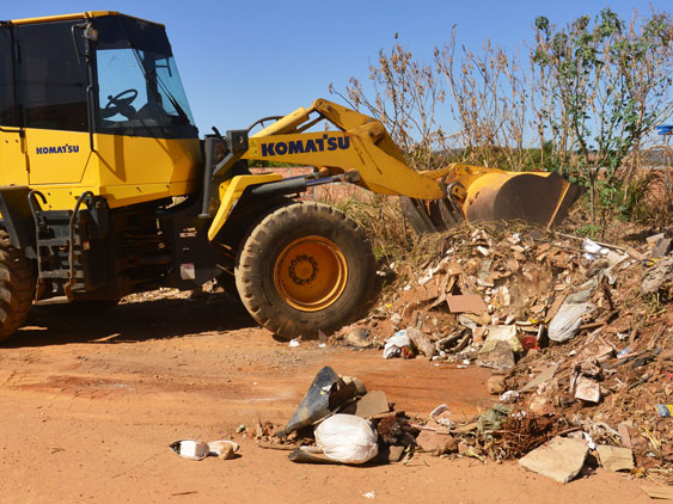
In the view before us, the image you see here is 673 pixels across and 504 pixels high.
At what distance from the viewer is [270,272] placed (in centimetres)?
769

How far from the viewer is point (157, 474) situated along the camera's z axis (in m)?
4.55

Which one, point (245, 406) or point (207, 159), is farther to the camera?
point (207, 159)

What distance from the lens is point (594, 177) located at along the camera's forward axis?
1073 centimetres

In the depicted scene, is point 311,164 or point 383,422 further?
point 311,164

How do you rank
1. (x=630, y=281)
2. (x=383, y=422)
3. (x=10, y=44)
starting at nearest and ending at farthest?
(x=383, y=422) < (x=630, y=281) < (x=10, y=44)

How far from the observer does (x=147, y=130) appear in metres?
7.68

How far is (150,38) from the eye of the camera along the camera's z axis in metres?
7.81

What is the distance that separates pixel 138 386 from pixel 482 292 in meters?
3.38

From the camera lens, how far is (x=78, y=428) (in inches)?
209

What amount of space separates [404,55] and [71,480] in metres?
9.10

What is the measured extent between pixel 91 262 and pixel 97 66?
1892 millimetres

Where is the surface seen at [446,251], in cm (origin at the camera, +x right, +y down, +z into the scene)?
(118, 0, 826)

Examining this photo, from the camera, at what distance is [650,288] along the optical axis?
5.83 metres

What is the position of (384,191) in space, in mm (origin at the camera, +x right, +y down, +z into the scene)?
(526, -663, 8498)

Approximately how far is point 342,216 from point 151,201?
6.52 feet

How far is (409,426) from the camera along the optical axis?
5.19 meters

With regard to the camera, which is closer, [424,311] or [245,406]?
[245,406]

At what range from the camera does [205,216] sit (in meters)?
7.97

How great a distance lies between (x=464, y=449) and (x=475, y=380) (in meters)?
1.43

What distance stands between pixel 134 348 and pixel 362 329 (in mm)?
2301

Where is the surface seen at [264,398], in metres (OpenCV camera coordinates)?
(-0.55, 1.12, 5.87)

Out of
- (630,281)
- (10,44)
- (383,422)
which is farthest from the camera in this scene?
(10,44)
